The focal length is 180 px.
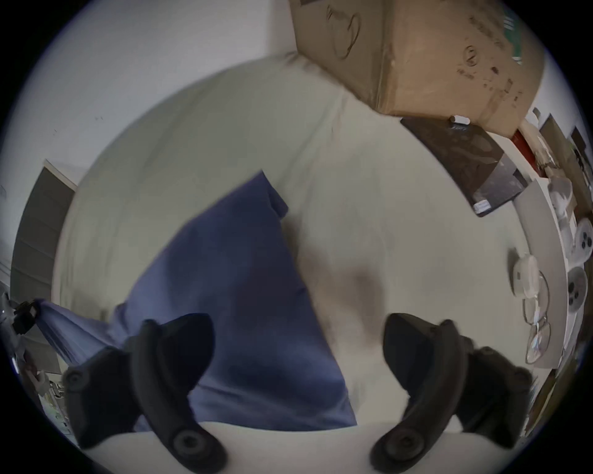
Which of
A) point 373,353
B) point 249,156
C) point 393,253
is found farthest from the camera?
point 249,156

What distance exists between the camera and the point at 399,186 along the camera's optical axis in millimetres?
133

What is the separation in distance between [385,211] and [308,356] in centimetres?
11.8

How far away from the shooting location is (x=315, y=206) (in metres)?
0.132

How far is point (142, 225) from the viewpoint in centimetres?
14.7

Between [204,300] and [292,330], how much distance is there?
0.215ft

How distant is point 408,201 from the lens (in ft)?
0.416

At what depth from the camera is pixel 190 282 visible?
11.3 cm

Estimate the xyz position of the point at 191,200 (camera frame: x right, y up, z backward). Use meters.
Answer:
(-0.102, 0.036, -0.149)

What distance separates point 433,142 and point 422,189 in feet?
0.313

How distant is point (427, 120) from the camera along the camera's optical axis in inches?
6.79

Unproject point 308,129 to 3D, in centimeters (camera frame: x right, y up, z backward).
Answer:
(1.3, 11.9, -17.0)

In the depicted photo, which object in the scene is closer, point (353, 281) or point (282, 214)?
point (353, 281)

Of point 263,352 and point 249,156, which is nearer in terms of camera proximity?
point 263,352

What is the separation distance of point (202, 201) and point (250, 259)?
78 millimetres

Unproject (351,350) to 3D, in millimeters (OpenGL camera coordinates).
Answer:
(35, -72, -92)

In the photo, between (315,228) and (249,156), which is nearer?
(315,228)

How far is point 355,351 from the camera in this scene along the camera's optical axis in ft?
0.302

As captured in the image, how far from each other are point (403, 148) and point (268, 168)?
14.5cm

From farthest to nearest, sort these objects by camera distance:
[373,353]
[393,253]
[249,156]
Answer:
[249,156], [393,253], [373,353]

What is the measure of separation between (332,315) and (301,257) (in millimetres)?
43

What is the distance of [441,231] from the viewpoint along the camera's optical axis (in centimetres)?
11.4

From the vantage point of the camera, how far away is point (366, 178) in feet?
0.454
